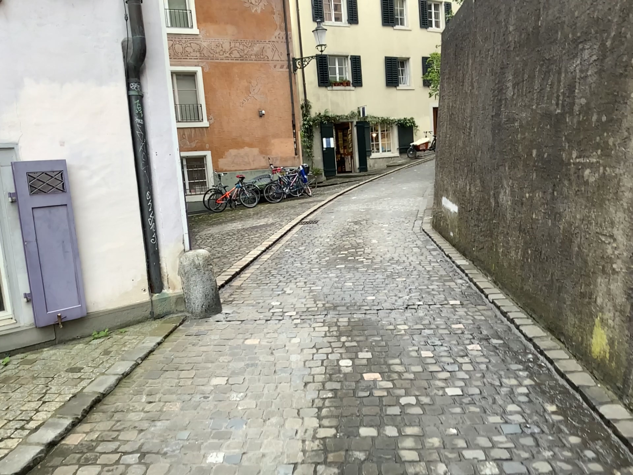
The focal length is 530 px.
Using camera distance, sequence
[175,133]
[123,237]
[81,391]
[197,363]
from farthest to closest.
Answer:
[175,133], [123,237], [197,363], [81,391]

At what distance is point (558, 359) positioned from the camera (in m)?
3.19

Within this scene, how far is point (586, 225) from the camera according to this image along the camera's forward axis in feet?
10.1

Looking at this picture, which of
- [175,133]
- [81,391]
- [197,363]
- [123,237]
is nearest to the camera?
[81,391]

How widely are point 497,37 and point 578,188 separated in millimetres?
2277

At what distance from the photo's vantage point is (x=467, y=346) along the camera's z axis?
353 centimetres

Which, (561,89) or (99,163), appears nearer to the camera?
(561,89)

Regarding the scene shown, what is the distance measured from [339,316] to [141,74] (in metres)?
2.51

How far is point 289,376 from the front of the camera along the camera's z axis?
3258 millimetres

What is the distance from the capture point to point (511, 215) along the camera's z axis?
14.3 ft

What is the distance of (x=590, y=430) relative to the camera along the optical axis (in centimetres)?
251

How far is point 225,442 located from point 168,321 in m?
1.82

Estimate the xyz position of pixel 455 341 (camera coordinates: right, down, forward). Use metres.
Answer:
(0.99, 0.72, 3.63)

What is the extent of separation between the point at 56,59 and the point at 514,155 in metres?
3.58

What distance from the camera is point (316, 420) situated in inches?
108

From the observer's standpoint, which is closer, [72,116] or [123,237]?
[72,116]

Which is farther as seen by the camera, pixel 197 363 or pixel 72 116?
pixel 72 116

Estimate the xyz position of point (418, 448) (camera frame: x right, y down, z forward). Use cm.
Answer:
(50, 98, 245)

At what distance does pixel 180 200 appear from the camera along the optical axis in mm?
4441

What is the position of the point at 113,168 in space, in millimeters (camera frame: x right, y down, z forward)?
(-1524, -536, 4066)

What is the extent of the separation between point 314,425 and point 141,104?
9.49 feet

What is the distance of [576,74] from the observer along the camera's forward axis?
129 inches

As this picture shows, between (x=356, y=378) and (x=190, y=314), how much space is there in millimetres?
1718
